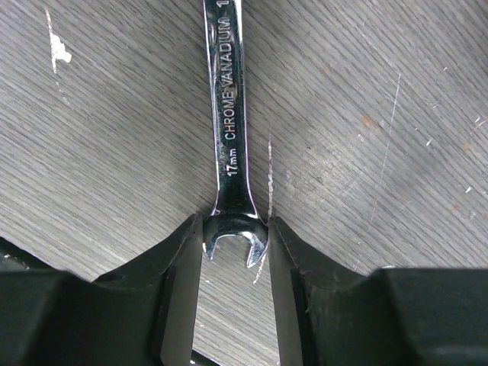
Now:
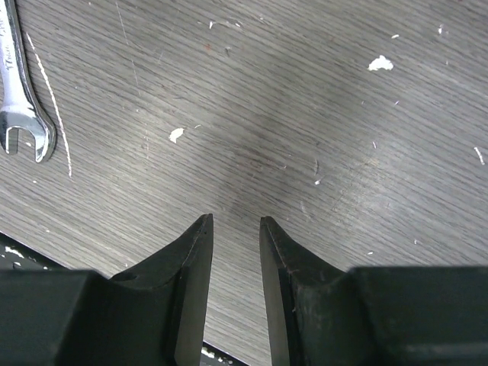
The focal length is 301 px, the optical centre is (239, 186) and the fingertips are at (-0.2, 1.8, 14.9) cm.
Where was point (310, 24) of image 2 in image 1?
out of view
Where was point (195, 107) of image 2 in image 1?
[416, 252]
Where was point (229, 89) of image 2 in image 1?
[454, 245]
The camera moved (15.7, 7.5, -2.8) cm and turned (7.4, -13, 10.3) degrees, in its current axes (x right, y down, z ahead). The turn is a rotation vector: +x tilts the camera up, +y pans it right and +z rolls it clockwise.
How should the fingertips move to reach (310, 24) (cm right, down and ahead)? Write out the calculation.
Match in image 1: out of view, so can't triangulate
Depth ≈ 13.9 cm
Right of the camera = (x - centre x) * depth / focal length = (310 - 239) * 13.9 / 301 = 3.3 cm
Down from the camera = (y - centre y) * depth / focal length = (24 - 186) * 13.9 / 301 = -7.5 cm
Offset = (right, down, depth) - fingertips = (3.3, -7.5, 13.9) - (-0.2, 1.8, 14.9) = (3.5, -9.3, -1.0) cm
Between the fingers? no
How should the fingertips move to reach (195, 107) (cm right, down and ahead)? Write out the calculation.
Match in image 1: (416, 252)
Lens distortion: small
With the camera's turn undone = (416, 252) rotated by (-7.4, 13, -10.3) degrees = (549, 263)
Shift in x = 549 - 195 = 354 px
Pixels from centre = 549 - 239 = 310 px
Depth = (focal length * move right - pixels from centre * move ahead) / shift = (301 * 15.7 - 310 * (-2.8)) / 354 = (4725.7 - (-868)) / 354 = 5593.7 / 354 = 15.8 cm
Right of the camera = (x - centre x) * depth / focal length = (195 - 239) * 15.8 / 301 = -2.3 cm
Down from the camera = (y - centre y) * depth / focal length = (107 - 186) * 15.8 / 301 = -4.1 cm
Offset = (right, down, depth) - fingertips = (-2.3, -4.1, 15.8) - (-0.2, 1.8, 14.9) = (-2.1, -5.9, 0.9) cm
Between the fingers? no
